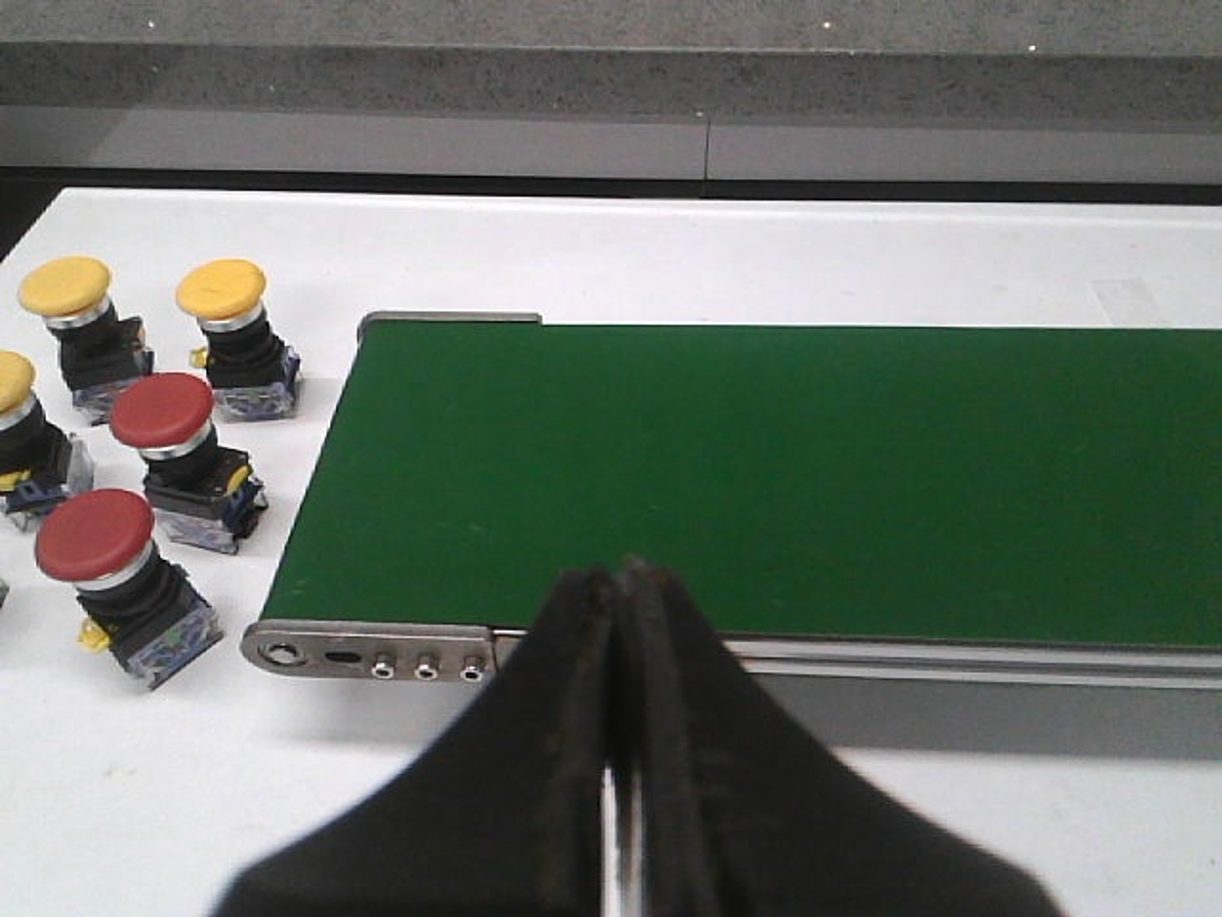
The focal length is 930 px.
How wide must the gripper open to fit around the yellow button @ (218, 291)? Answer in inches. Just the number.

1.4

Need depth of the yellow button @ (218, 291) from the camera. Answer in inches. Just the number.

16.2

Please tell me the depth of the red button @ (100, 530) as seen from the camera. Answer in inches. Just the number.

12.6

